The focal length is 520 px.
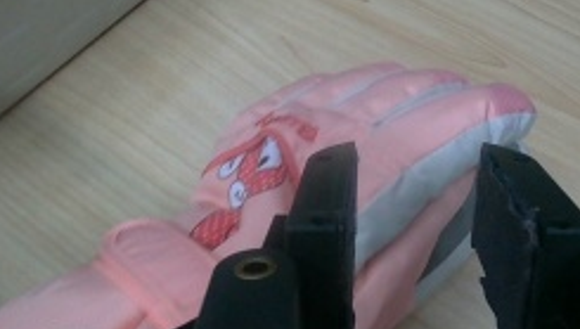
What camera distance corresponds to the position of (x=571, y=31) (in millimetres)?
302

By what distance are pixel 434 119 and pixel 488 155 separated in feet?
0.248

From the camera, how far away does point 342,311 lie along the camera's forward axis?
2.96 inches

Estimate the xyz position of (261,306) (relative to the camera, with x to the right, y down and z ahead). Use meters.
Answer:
(-0.003, 0.017, 0.064)

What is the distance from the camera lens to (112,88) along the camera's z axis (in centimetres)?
31.2

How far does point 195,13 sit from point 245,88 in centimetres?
7.1

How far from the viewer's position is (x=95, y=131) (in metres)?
0.297

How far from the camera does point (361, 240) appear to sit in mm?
159

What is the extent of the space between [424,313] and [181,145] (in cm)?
15.4

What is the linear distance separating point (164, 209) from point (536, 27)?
246mm

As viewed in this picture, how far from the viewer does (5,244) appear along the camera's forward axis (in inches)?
10.56

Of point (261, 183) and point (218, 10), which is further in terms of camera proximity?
point (218, 10)

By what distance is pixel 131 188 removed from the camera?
277 millimetres

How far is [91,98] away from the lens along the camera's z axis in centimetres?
31.0

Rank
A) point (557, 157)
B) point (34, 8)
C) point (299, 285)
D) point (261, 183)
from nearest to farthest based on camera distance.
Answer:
1. point (299, 285)
2. point (261, 183)
3. point (557, 157)
4. point (34, 8)

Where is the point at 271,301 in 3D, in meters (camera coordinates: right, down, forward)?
(-0.002, 0.017, 0.064)

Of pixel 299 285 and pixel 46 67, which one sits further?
pixel 46 67

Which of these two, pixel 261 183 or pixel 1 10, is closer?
pixel 261 183

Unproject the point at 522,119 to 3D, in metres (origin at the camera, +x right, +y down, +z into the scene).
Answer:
(0.085, -0.017, 0.179)

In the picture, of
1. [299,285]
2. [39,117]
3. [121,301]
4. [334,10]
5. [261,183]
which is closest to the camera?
[299,285]

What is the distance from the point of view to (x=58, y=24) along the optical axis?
0.301 meters

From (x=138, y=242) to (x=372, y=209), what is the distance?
0.072 metres

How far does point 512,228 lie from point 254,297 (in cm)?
4.2
